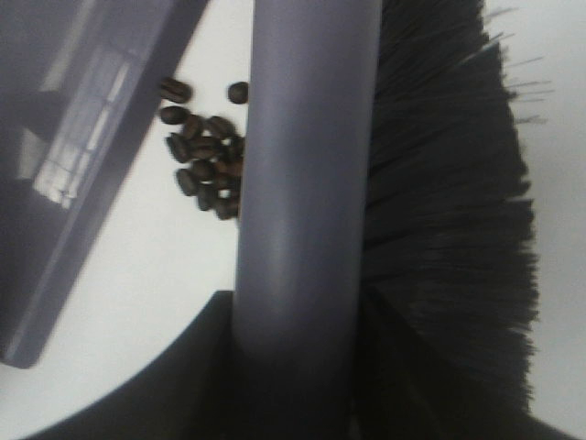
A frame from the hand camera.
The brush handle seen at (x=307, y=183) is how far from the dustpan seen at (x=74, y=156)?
approximately 10.8 cm
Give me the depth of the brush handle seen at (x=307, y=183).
approximately 9.4 cm
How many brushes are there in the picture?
There is one brush.
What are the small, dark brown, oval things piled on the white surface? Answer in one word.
Beans
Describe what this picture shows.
A gripper holds a grey-handled brush with black bristles over a white surface, with a small pile of coffee beans and a grey dustpan to the left.
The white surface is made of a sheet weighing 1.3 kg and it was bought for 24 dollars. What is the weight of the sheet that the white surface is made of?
1.3 kg
